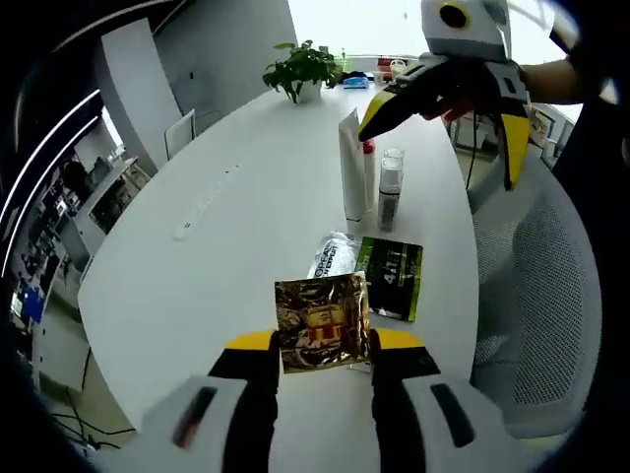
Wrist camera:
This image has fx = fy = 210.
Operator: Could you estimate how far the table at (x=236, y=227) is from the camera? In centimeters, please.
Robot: 39.4 cm
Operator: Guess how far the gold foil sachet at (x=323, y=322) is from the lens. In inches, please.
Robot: 4.8 in
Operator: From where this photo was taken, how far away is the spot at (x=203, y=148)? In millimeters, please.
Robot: 754 mm
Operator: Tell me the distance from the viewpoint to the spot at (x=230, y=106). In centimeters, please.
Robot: 242.9 cm
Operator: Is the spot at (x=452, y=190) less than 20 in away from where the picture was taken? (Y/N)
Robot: Y
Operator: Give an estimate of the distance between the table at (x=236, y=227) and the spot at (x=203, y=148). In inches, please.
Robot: 24.4 in
